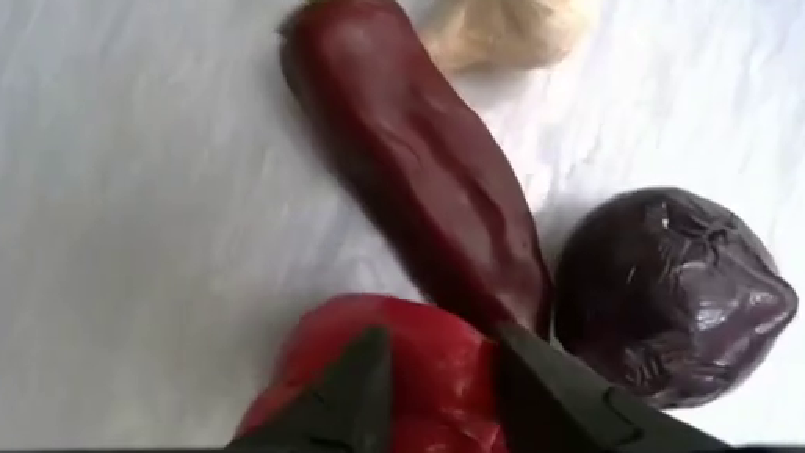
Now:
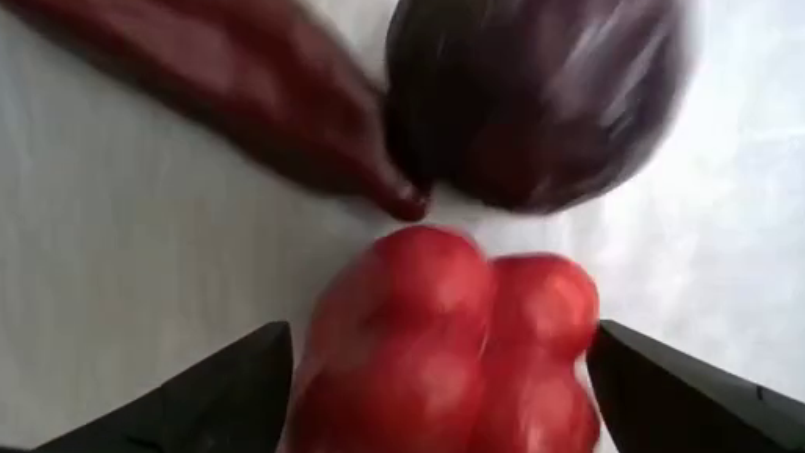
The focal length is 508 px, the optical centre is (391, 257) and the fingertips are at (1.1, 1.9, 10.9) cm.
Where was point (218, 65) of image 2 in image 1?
[455, 216]
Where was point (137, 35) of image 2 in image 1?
[406, 166]
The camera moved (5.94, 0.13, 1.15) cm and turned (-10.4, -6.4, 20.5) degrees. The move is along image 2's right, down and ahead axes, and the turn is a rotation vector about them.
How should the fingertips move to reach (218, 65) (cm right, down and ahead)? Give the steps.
Same point in image 1: (455, 216)
Lens distortion: small
Without the rotation = (455, 216) rotated by (10.4, 6.4, -20.5) degrees = (479, 89)
Disparity in x = 479 − 218 = 261 px
Pixels from centre = 479 − 391 = 88 px
Depth = (focal length × move right − pixels from centre × move ahead) ÷ disparity = (508 × 5.94 − 88 × 1.15) ÷ 261 = (3017.52 − 101.2) ÷ 261 = 2916.32 ÷ 261 = 11.2 cm
Right of the camera = (x − centre x) × depth ÷ focal length = (218 − 391) × 11.2 ÷ 508 = -3.8 cm
Down from the camera = (y − centre y) × depth ÷ focal length = (65 − 257) × 11.2 ÷ 508 = -4.2 cm
From the fingertips = (right, down, depth) − fingertips = (-3.8, -4.2, 11.2) − (1.1, 1.9, 10.9) = (-4.9, -6.1, 0.3) cm
Between the fingers? no
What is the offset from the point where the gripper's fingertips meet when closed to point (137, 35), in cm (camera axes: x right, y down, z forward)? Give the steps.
Same point in image 1: (406, 166)
Lens distortion: small
Without the rotation = (406, 166) rotated by (10.4, 6.4, -20.5) degrees = (412, 58)
Disparity in x = 412 − 137 = 275 px
Pixels from centre = 412 − 391 = 21 px
Depth = (focal length × move right − pixels from centre × move ahead) ÷ disparity = (508 × 5.94 − 21 × 1.15) ÷ 275 = (3017.52 − 24.15) ÷ 275 = 2993.37 ÷ 275 = 10.9 cm
Right of the camera = (x − centre x) × depth ÷ focal length = (137 − 391) × 10.9 ÷ 508 = -5.5 cm
Down from the camera = (y − centre y) × depth ÷ focal length = (35 − 257) × 10.9 ÷ 508 = -4.8 cm
From the fingertips = (right, down, depth) − fingertips = (-5.5, -4.8, 10.9) − (1.1, 1.9, 10.9) = (-6.6, -6.7, 0.0) cm
Between the fingers? no
